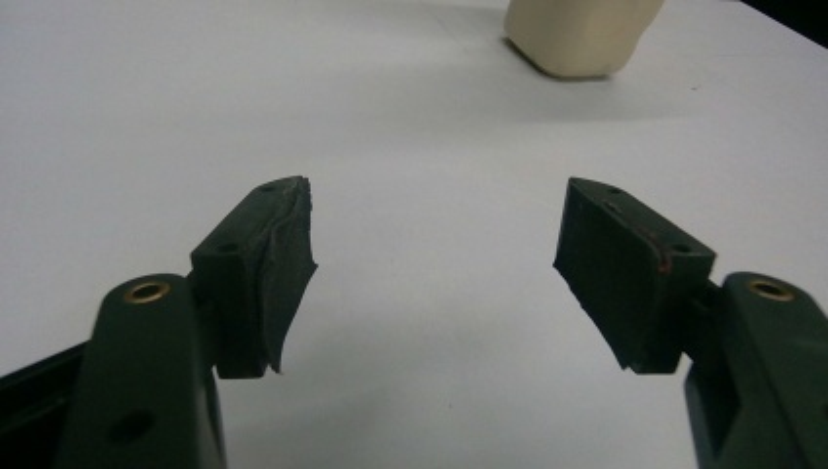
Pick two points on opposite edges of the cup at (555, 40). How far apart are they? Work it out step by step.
Actual size ≈ 9.1 cm
Edges: (508, 40), (639, 40)
Size in the image = 639 − 508 = 131 px
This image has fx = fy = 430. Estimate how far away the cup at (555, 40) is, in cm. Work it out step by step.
Depth = focal length × actual size ÷ size in the image = 430 × 9.1 ÷ 131 = 29.9 cm
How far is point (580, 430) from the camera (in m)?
0.13
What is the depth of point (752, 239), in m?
0.23
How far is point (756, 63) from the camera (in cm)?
43.7
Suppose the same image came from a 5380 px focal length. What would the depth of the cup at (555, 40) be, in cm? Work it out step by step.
Depth = focal length × actual size ÷ size in the image = 5380 × 9.1 ÷ 131 = 373.7 cm
